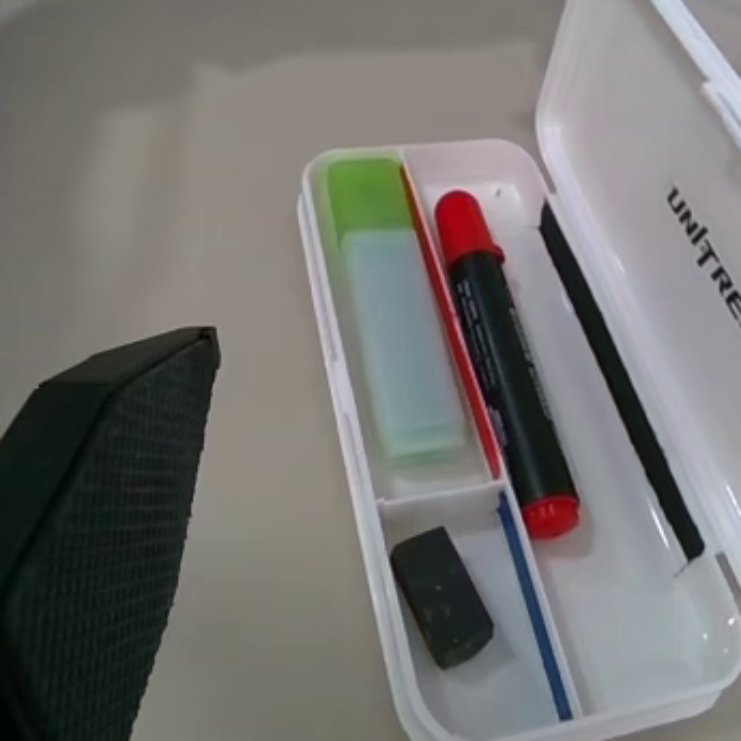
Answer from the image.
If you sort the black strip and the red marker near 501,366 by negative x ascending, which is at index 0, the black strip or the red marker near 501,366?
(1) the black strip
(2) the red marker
(1)
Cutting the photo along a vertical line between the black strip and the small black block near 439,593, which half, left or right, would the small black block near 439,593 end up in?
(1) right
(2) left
(2)
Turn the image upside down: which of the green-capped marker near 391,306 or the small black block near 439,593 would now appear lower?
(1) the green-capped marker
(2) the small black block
(1)
